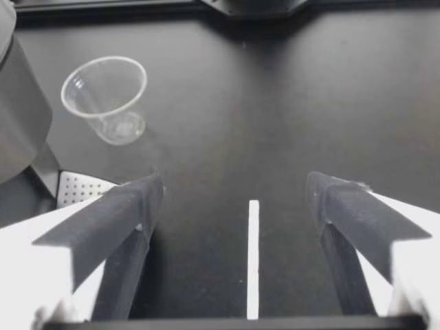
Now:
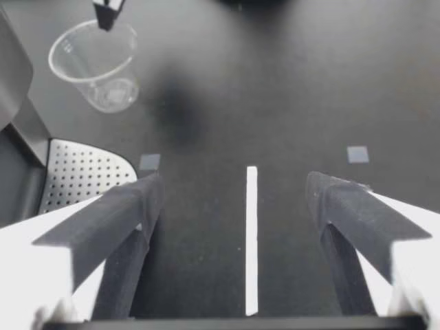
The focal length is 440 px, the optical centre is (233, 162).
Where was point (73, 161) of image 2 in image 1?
[82, 193]
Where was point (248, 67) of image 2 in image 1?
[251, 103]
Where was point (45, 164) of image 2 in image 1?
[54, 196]
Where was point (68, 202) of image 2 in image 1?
hidden
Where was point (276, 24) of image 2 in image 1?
[279, 62]
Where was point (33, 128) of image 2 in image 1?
[45, 161]
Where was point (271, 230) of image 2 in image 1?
[272, 263]
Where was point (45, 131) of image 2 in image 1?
[55, 163]
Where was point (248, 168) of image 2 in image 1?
[250, 201]
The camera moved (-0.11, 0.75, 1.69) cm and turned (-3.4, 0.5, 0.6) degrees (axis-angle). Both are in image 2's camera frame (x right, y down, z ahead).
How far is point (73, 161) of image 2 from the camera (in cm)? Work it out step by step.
Same point in image 1: (82, 193)
Lens distortion: small
Without the rotation = (82, 193) rotated by (3.4, -0.5, -0.6) degrees = (78, 168)
Disparity in y = 168 - 161 = 7 px, too small to triangulate
Estimated depth ≈ 42.7 cm
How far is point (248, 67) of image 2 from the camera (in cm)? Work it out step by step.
Same point in image 1: (251, 103)
Lens distortion: small
Without the rotation = (251, 103) rotated by (3.4, -0.5, -0.6) degrees = (247, 76)
Disparity in y = 76 - 67 = 9 px, too small to triangulate
Estimated depth ≈ 50.8 cm
